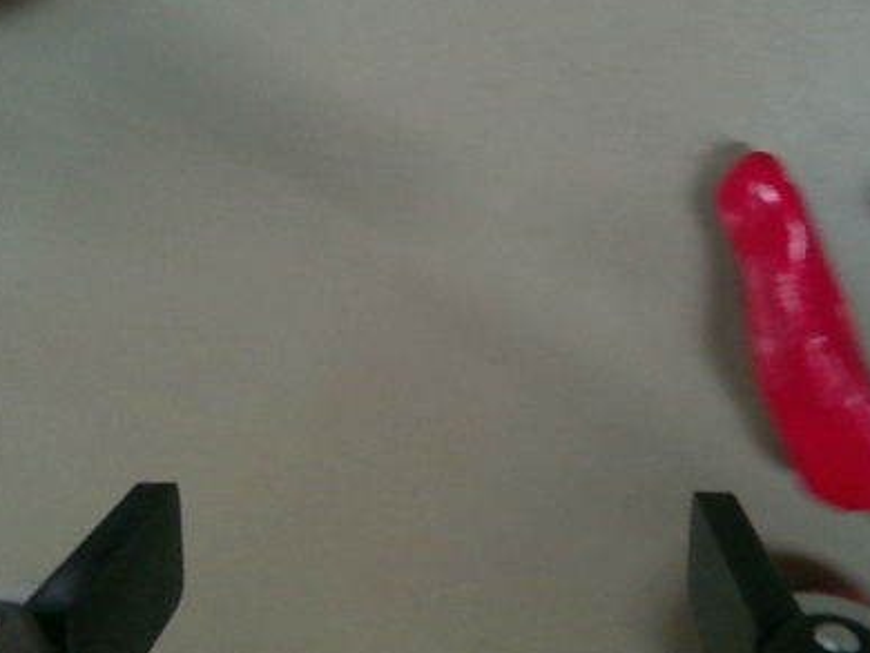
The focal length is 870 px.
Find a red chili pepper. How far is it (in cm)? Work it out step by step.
Pixel: (857, 462)
Edges: (754, 362), (849, 318)
Size in the image = √((849 − 754)² + (362 − 318)²) = 105 px
Physical size ≈ 3.6 cm
Distance = focal length × physical size ÷ size in the image = 870 × 3.6 ÷ 105 = 29.8 cm
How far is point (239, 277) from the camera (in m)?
0.338
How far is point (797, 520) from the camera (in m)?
0.339
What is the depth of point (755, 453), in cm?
33.5
